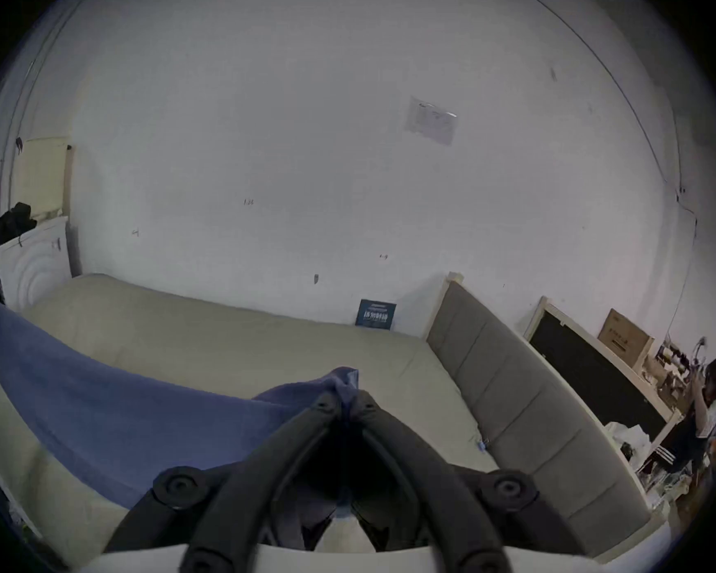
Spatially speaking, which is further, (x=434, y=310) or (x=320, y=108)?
(x=434, y=310)

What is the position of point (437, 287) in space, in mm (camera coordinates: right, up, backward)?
(396, -4, -1114)

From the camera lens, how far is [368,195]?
90.9 cm

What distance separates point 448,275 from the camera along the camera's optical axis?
1052 millimetres

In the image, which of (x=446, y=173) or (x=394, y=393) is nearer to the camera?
(x=394, y=393)

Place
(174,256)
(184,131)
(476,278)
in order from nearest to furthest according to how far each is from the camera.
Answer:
(184,131) → (174,256) → (476,278)

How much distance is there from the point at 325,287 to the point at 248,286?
0.351 metres

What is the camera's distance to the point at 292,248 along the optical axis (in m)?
0.950

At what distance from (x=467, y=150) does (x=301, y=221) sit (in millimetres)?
806

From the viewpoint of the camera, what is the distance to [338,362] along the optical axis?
0.801m

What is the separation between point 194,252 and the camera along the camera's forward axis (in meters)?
0.879

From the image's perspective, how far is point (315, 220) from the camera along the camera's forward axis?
36.22 inches

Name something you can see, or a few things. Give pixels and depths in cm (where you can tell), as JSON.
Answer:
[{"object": "grey padded headboard", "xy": [531, 415], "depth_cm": 42.5}, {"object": "blue cloth", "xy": [104, 407]}]

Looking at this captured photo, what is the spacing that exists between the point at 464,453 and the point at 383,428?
0.646 m

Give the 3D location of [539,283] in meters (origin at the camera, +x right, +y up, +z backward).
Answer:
(1.169, 0.026, -1.207)

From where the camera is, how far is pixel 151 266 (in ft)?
2.816

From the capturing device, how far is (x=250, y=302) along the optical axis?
39.72 inches

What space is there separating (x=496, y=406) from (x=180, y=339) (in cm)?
105.7
